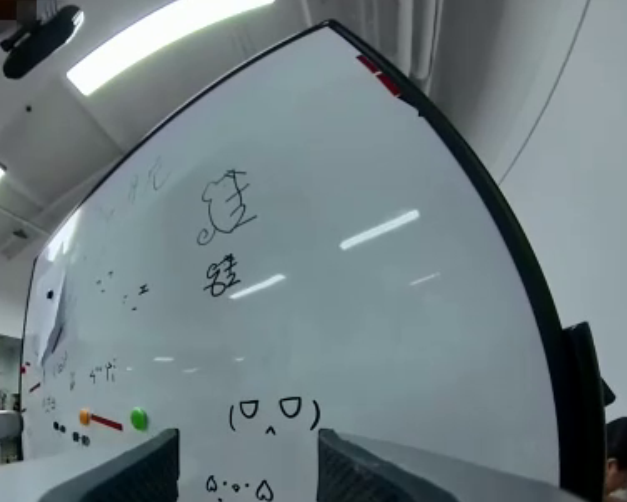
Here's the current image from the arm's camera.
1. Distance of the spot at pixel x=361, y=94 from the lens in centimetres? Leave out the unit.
31.5
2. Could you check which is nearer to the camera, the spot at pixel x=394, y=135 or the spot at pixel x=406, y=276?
spot at pixel x=406, y=276
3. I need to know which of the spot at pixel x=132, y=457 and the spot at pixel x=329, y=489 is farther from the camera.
spot at pixel x=329, y=489
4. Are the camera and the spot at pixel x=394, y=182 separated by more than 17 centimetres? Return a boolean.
true
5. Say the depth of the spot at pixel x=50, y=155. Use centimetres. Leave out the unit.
172.9
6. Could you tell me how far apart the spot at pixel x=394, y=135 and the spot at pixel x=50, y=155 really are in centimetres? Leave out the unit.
323.0
